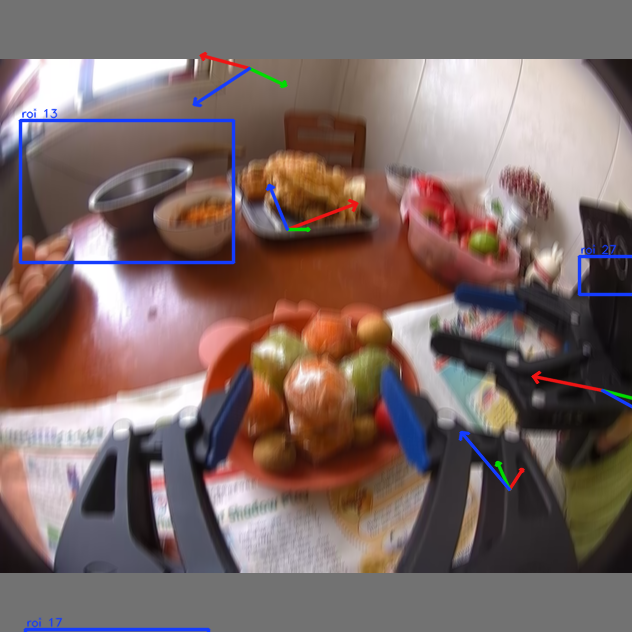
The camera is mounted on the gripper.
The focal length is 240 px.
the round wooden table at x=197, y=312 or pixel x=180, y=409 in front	pixel x=180, y=409
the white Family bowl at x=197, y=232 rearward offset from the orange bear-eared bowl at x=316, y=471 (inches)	3.7
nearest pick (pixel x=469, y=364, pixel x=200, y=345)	pixel x=469, y=364
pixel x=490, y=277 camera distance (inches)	10.5
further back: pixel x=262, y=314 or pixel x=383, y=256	pixel x=383, y=256
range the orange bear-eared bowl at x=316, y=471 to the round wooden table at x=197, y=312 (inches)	7.0
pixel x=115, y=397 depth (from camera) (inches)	5.7
